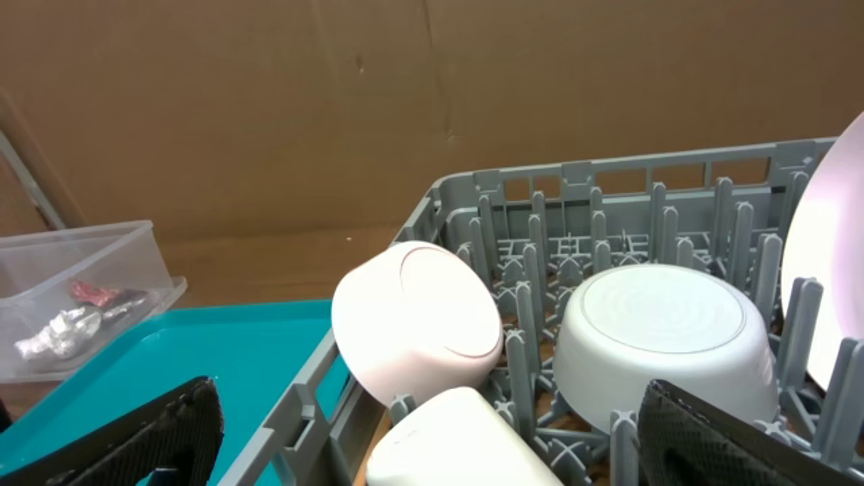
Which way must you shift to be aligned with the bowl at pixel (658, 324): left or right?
Right.
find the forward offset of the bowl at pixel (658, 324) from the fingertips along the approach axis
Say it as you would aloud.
Twelve centimetres.
